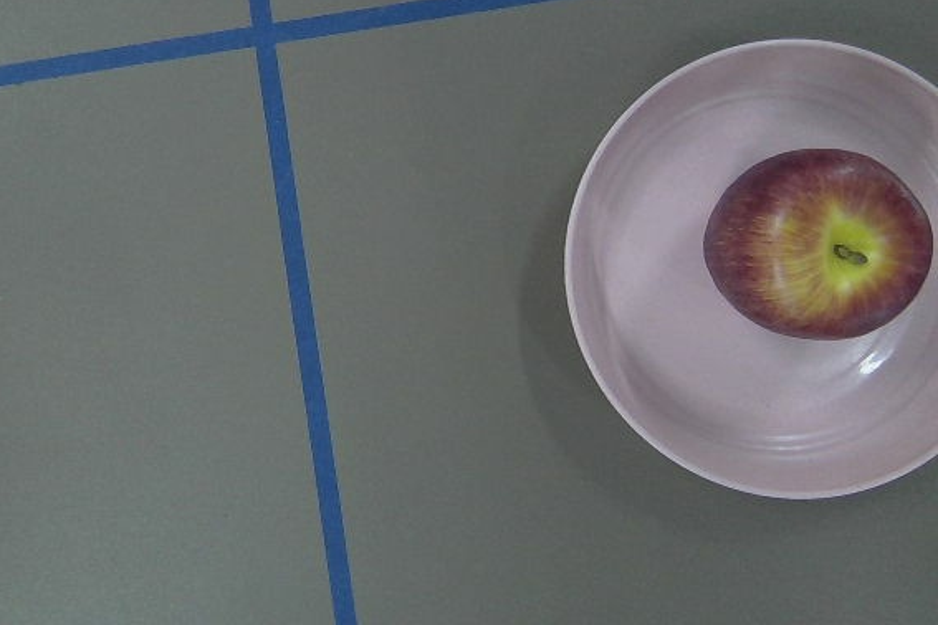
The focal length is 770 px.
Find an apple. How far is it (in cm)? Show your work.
Pixel: (818, 237)
Edge pixels: (818, 149), (818, 338)
Size in the image = 338 − 149 = 189 px
True size ≈ 7.3 cm
Distance from the camera = focal length × true size / size in the image = 770 × 7.3 / 189 = 29.7 cm
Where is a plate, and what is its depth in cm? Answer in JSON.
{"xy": [770, 414], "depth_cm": 35.5}
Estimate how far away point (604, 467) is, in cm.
36.2
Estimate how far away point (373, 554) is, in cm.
36.7
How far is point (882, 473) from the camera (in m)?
0.34
